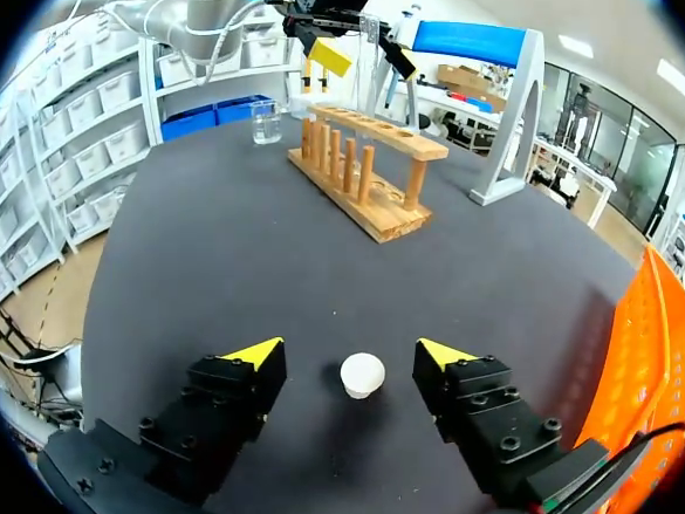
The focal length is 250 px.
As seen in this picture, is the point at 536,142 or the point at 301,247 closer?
the point at 301,247

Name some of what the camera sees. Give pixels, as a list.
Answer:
- orange basket (645, 378)
- glass beaker (265, 121)
- blue-topped stand (477, 38)

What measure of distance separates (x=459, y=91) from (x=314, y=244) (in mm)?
3509

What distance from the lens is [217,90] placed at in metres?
1.644

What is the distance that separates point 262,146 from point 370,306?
390 millimetres

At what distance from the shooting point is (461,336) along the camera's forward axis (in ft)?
0.501

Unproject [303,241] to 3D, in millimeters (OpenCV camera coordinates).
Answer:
(-35, -14, 223)

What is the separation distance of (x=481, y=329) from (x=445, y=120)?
3.580 meters

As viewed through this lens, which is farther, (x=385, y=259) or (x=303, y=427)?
(x=385, y=259)

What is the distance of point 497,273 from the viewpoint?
197 millimetres

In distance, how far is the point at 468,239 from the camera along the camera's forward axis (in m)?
0.232

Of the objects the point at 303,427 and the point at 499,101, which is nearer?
the point at 303,427

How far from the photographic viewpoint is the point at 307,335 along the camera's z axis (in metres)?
0.155

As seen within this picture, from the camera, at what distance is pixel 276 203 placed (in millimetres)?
270

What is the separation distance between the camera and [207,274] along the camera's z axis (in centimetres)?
18.9

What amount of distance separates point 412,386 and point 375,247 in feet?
0.411

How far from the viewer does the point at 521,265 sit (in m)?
0.205

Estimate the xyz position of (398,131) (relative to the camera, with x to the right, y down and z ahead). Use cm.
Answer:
(5.4, -12.3, 21.6)
